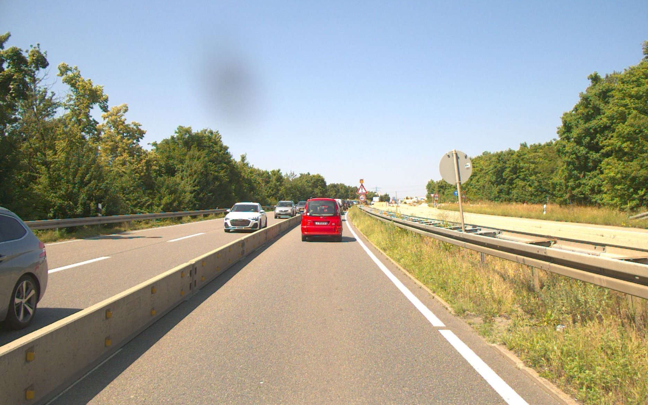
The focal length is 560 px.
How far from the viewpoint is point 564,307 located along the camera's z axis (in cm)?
681

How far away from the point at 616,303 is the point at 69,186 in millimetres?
30729

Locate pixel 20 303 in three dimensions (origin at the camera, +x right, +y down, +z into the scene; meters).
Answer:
(-3.51, 1.12, 6.54)

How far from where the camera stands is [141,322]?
6.28m

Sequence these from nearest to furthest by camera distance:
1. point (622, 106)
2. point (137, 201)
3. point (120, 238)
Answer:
1. point (120, 238)
2. point (622, 106)
3. point (137, 201)

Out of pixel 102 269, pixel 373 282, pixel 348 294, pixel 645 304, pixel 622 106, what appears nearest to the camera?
pixel 645 304

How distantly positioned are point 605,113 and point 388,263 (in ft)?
98.7

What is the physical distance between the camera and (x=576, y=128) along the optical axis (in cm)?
4799

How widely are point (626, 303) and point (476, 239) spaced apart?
14.4ft

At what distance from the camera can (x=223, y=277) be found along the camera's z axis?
1064 centimetres

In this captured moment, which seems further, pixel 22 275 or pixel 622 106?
pixel 622 106

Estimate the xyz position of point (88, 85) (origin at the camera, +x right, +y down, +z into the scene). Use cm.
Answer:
(-1447, -687, 3460)

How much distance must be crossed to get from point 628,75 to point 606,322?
36.5m

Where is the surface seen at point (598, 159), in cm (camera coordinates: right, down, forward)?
(2223, -332, 4502)

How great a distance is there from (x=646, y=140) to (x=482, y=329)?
34386 millimetres

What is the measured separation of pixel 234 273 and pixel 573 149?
40739 millimetres

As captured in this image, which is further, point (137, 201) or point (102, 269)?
point (137, 201)

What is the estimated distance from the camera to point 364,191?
192 ft

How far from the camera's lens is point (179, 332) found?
6602mm

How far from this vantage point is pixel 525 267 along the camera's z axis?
8.68m

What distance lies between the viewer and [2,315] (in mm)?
6248

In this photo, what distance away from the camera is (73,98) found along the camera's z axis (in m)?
35.8

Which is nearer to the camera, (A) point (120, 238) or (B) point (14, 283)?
(B) point (14, 283)
